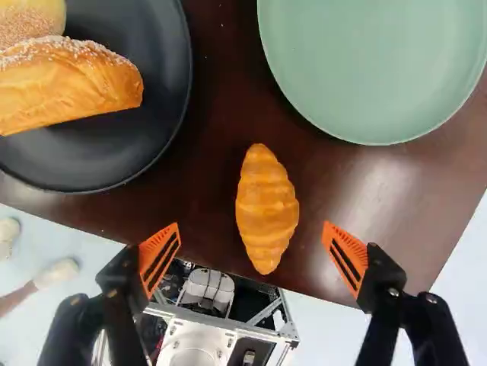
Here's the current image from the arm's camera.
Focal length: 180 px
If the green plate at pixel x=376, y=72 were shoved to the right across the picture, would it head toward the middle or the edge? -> the edge
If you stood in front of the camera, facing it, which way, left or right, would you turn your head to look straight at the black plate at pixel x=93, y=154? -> right
